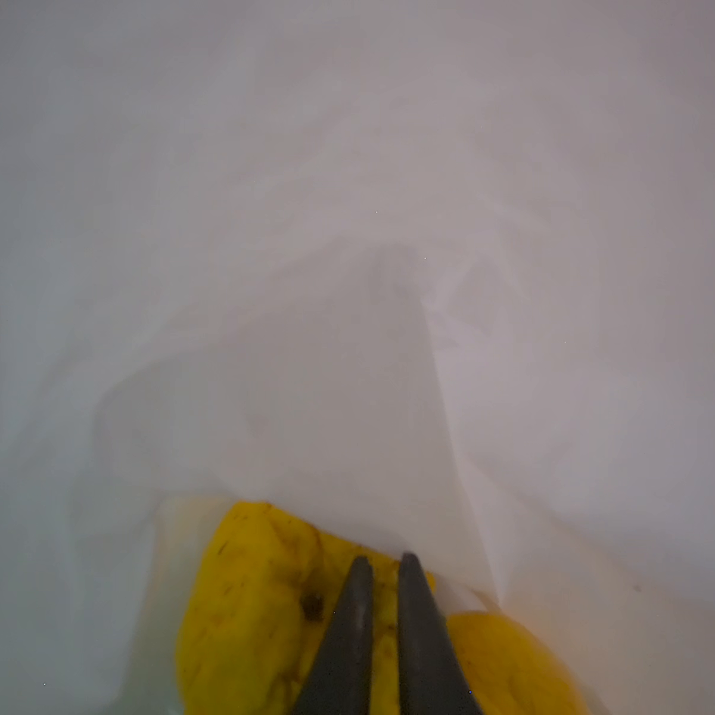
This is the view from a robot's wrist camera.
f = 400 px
How far would my fingertips travel in a straight line to get to the yellow fruit at x=253, y=594?
a. 1.1 inches
b. 0.4 inches
c. 1.9 inches
d. 0.7 inches
a. 1.1 inches

